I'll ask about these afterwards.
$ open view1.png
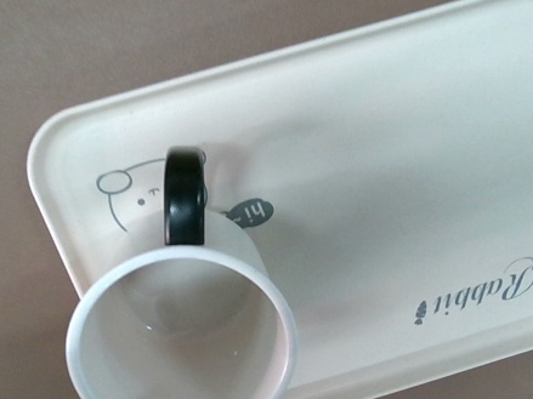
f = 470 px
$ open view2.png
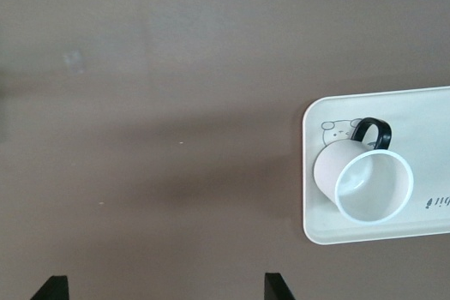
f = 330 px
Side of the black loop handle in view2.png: right.
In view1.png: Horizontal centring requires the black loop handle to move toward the right.
